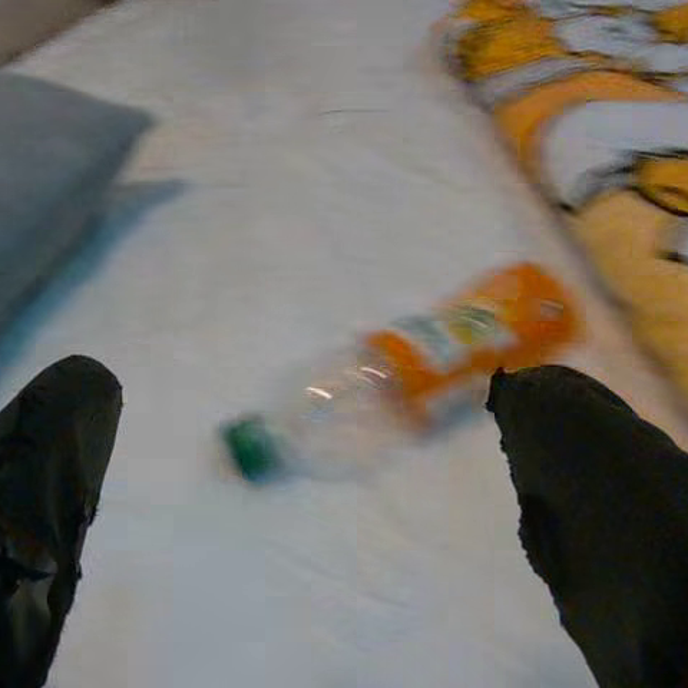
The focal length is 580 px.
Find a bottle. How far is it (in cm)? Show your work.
Pixel: (419, 371)
Opposite edges: (241, 472), (567, 291)
Size in the image = √((567 - 241)² + (472 - 291)²) = 373 px
Actual size ≈ 18.0 cm
Depth = focal length × actual size / size in the image = 580 × 18.0 / 373 = 28.0 cm
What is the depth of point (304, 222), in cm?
44.9
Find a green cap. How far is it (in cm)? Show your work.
Pixel: (247, 437)
Opposite edges: (232, 459), (273, 438)
Size in the image = √((273 - 232)² + (459 - 438)²) = 46 px
Actual size ≈ 2.3 cm
Depth = focal length × actual size / size in the image = 580 × 2.3 / 46 = 29.0 cm
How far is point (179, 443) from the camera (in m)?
0.316
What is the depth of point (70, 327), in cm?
40.4
